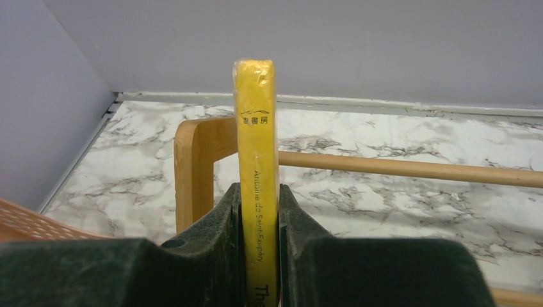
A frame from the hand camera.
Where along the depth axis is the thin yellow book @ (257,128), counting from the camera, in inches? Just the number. 3.5
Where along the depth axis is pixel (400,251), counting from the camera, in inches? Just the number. 1.3
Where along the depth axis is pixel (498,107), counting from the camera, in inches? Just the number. 17.7
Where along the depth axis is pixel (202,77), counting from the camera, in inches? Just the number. 20.9
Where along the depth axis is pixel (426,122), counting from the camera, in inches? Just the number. 17.6
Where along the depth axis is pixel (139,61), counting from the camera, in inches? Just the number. 20.7
